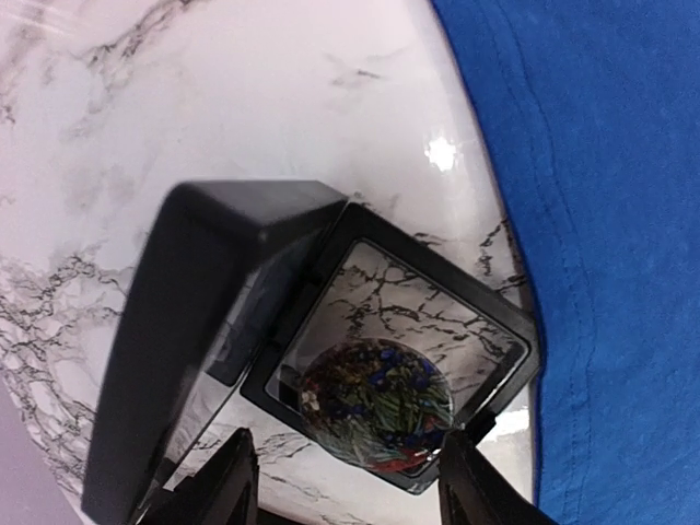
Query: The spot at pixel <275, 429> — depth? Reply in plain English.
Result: The spot at pixel <275, 429> is at a depth of 4.7 inches.
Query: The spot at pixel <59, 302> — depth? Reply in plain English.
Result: The spot at pixel <59, 302> is at a depth of 5.2 inches.
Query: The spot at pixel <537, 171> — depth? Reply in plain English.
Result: The spot at pixel <537, 171> is at a depth of 3.5 inches.
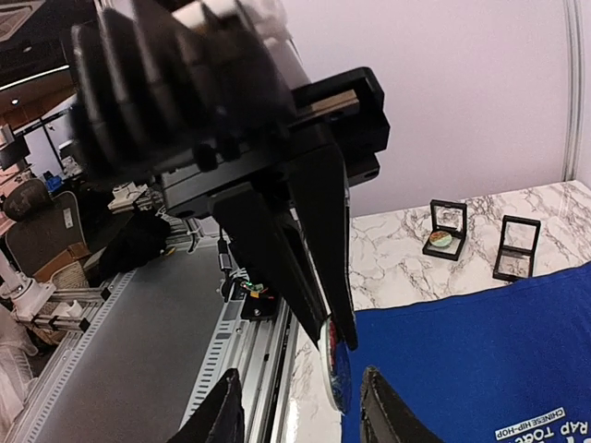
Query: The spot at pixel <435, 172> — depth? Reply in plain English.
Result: The spot at pixel <435, 172> is at a depth of 26.5 inches.
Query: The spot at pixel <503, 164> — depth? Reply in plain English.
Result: The spot at pixel <503, 164> is at a depth of 25.0 inches.
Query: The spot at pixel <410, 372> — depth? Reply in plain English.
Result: The spot at pixel <410, 372> is at a depth of 14.2 inches.
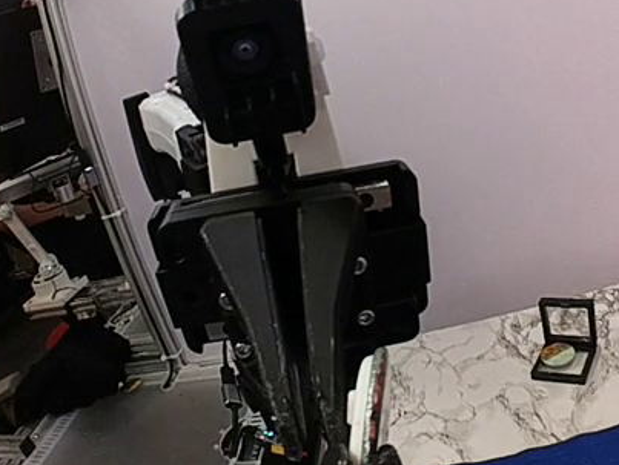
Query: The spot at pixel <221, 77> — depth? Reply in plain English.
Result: The spot at pixel <221, 77> is at a depth of 5.8 inches.
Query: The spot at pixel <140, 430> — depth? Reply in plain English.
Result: The spot at pixel <140, 430> is at a depth of 28.8 inches.
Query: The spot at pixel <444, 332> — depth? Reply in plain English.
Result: The spot at pixel <444, 332> is at a depth of 29.1 inches.
